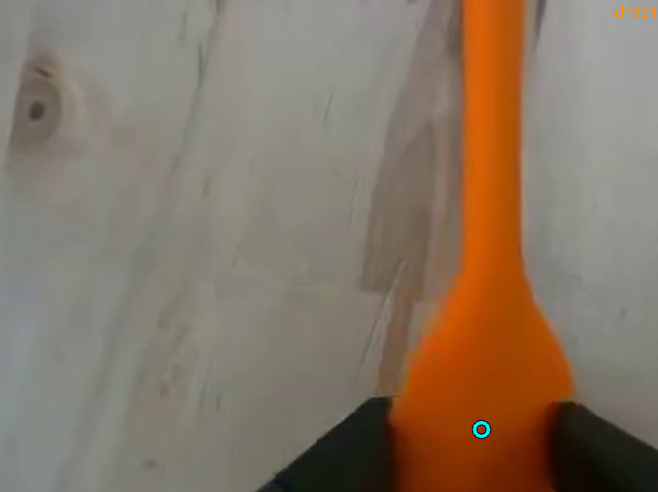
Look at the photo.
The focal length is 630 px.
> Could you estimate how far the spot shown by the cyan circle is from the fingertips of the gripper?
11 millimeters.
